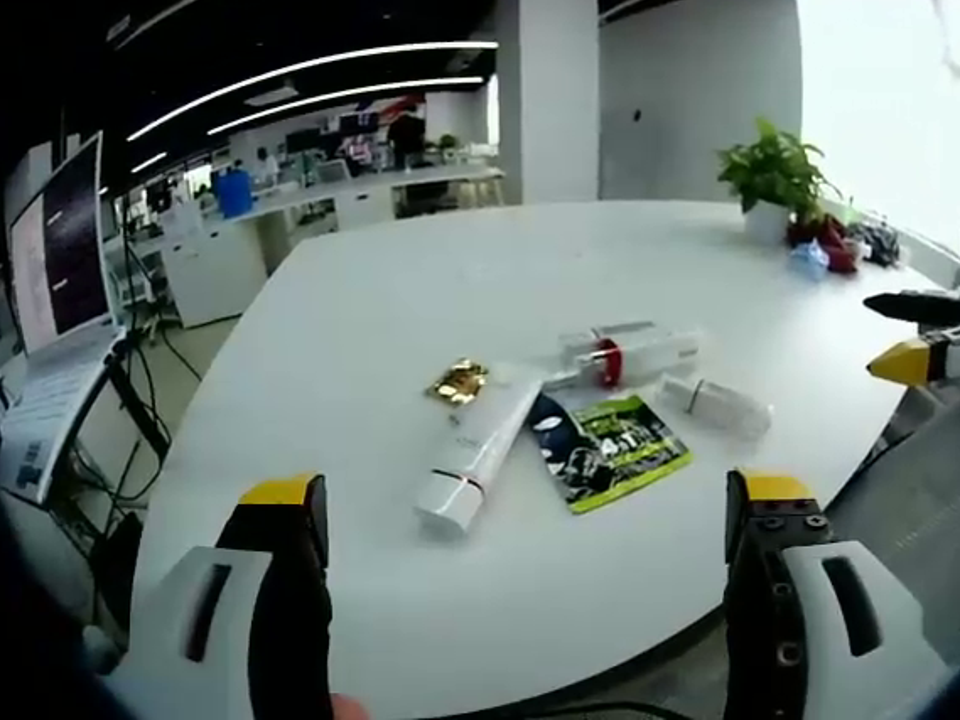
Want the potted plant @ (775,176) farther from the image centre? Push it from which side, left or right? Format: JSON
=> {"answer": "left"}
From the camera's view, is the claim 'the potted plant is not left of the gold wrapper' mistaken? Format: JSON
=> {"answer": "no"}
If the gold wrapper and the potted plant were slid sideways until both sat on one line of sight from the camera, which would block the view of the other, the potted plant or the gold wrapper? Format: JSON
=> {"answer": "the gold wrapper"}
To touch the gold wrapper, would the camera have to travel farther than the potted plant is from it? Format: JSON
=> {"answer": "no"}
